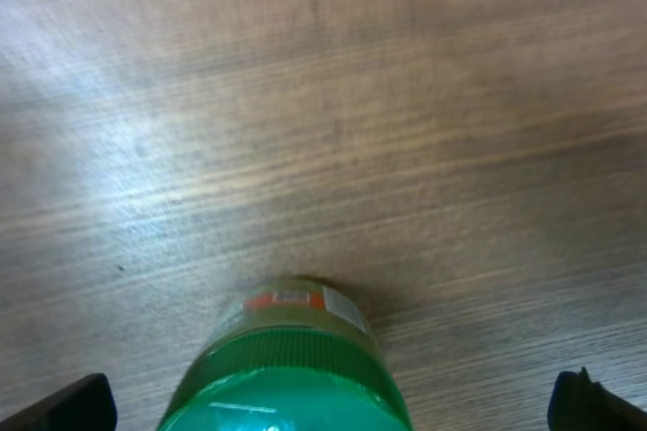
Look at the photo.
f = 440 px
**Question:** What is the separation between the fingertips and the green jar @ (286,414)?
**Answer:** 0.4in.

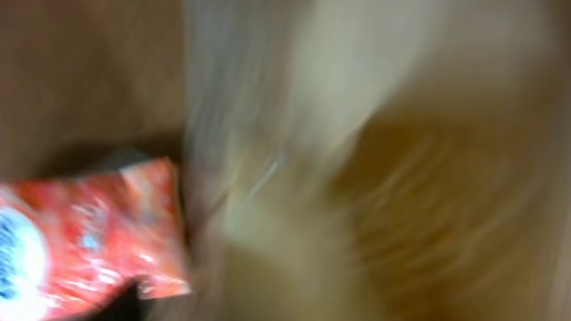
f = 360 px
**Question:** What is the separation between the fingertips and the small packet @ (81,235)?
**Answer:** 3.0in.

